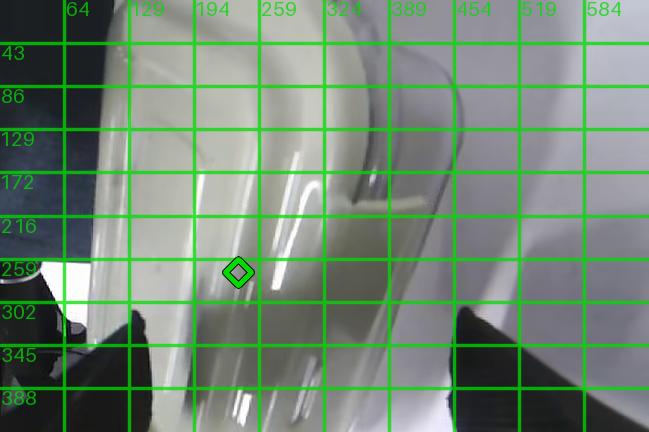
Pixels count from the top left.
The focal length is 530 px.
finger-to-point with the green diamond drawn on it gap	26 millimetres
